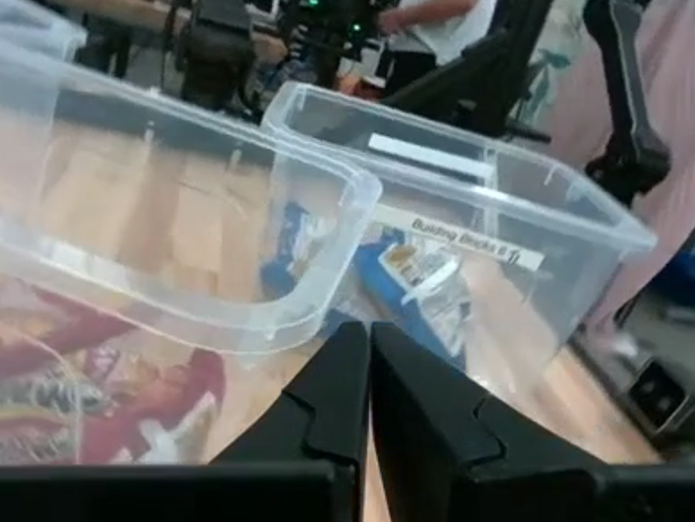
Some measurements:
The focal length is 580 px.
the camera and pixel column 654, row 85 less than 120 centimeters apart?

Nope

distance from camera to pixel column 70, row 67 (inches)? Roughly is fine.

Roughly 13 inches

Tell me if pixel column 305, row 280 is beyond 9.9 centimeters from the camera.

Yep

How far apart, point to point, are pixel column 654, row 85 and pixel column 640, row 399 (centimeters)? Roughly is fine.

Roughly 282 centimeters

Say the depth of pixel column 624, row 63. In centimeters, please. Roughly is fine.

Roughly 88 centimeters

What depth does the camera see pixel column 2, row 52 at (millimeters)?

Roughly 315 millimeters

